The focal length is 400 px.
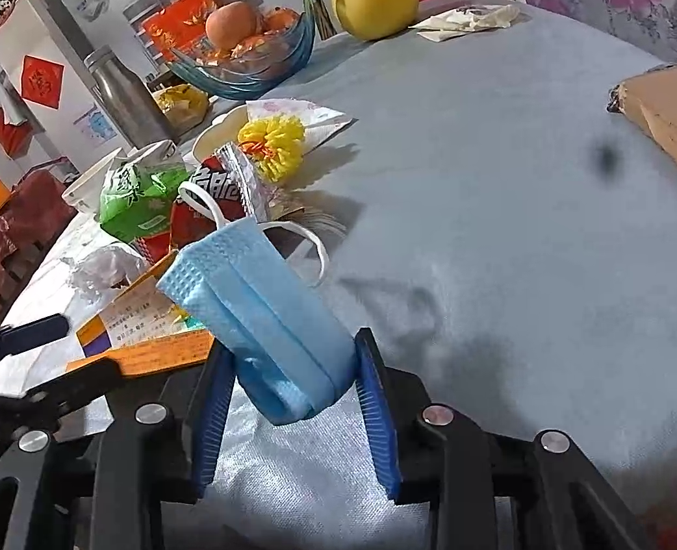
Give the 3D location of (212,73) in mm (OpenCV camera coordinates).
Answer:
(-184, -302, 522)

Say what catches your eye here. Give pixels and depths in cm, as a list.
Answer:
- folded light blue face mask (260, 323): 11.3 cm

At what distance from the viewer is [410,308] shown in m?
0.173

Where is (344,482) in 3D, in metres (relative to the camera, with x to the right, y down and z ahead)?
(0.004, 0.074, 0.130)

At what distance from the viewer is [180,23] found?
68.38 inches

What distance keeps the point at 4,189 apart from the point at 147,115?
4.639ft

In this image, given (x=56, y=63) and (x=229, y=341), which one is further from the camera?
(x=56, y=63)

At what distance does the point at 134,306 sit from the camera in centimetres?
22.0

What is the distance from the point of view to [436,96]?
0.303 metres

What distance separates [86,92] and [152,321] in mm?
2542

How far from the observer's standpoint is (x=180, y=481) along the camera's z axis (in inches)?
2.61

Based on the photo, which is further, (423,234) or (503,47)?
(503,47)

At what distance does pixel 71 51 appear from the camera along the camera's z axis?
1802mm

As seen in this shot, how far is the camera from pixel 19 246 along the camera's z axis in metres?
1.381

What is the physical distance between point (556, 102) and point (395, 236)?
6.09 inches

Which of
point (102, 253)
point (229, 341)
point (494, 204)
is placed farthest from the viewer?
point (102, 253)

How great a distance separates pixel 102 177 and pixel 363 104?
0.359 meters

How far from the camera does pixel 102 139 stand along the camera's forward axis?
86.58 inches
